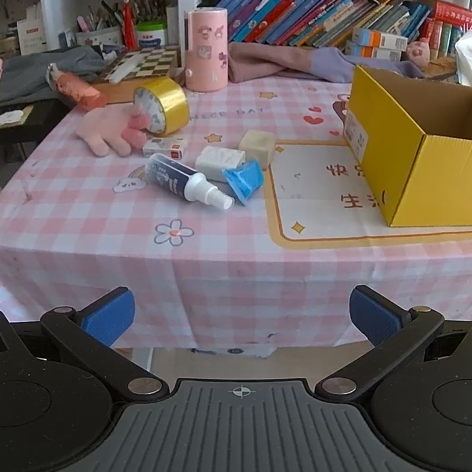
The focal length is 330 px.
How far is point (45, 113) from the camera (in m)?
0.53
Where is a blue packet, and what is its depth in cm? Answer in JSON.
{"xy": [244, 179], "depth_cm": 35.9}
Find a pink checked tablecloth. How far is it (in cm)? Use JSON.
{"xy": [136, 240], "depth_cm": 31.9}
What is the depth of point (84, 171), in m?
0.41
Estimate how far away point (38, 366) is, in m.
0.06
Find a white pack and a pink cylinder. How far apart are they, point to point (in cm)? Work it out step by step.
White pack: at (220, 160), depth ≈ 38.3 cm
Pink cylinder: at (206, 49), depth ≈ 56.0 cm
Offset in the image plane ≈ 24.1 cm
Depth offset = 56.0 − 38.3 = 17.7 cm
Distance = √(offset in the image plane² + depth offset²) = √(24.1² + 17.7²) = 29.9 cm
